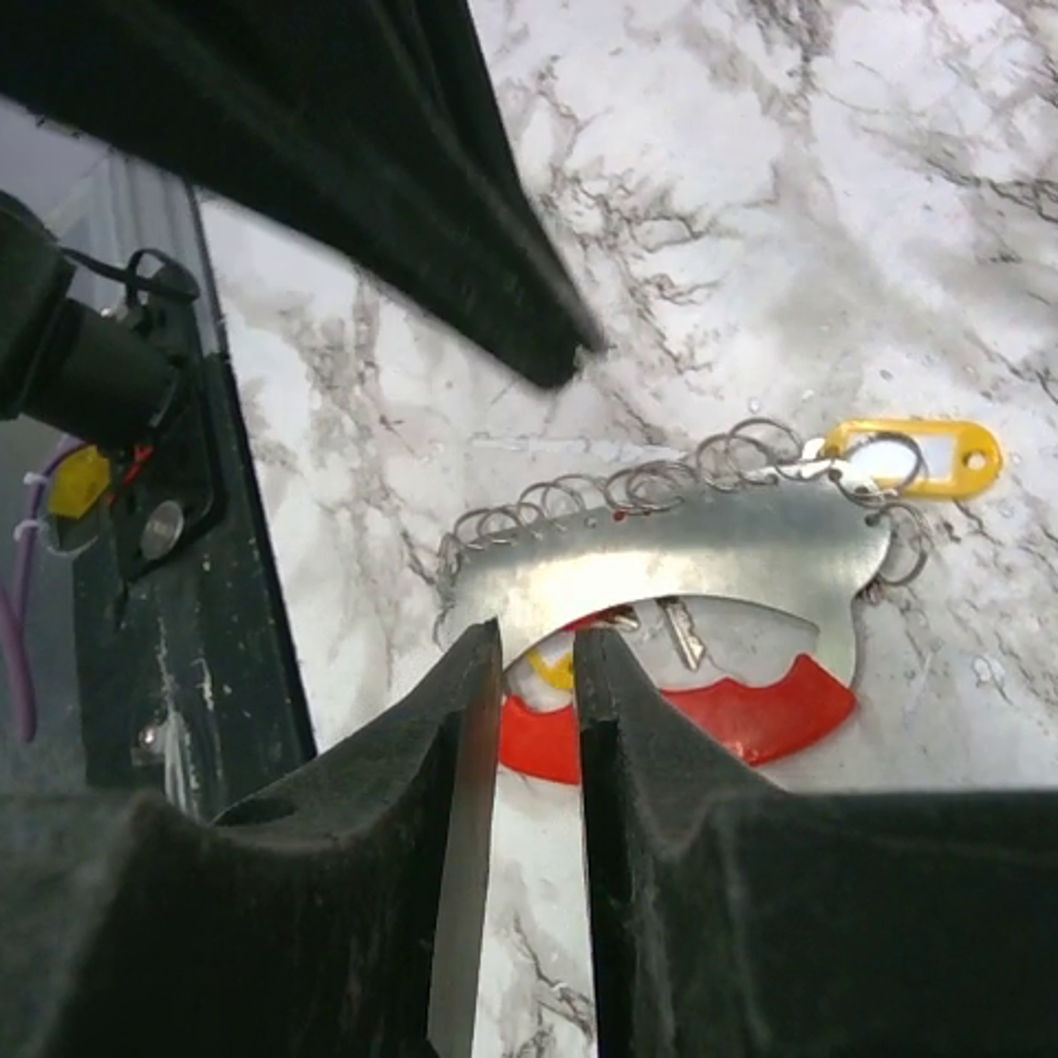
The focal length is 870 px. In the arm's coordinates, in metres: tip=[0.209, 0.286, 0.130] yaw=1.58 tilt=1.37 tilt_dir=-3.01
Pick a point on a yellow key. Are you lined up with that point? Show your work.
Yellow key: at (962, 452)
Where the gripper would land, going straight down: (758, 756)
Gap right in the picture ≈ 0.068 m
Gap up in the picture ≈ 0.074 m
Picture right, in the arm's axes = (cos(yaw), sin(yaw)) = (cos(1.58), sin(1.58)) = (-0.009, 1.000)
Picture up, in the arm's axes = (-sin(yaw), cos(yaw)) = (-1.000, -0.009)
Move = gap right × picture right + gap up × picture up = 0.068 × (-0.009, 1.000) + 0.074 × (-1.000, -0.009) = (-0.075, 0.067) m
Target = tip + move = (0.209, 0.286) + (-0.075, 0.067) = (0.134, 0.353) m
Distance to move = √((-0.075)² + 0.067²) = 0.101 m
Lined up (within 0.02 m)? 0.101 ≥ 0.02, so no
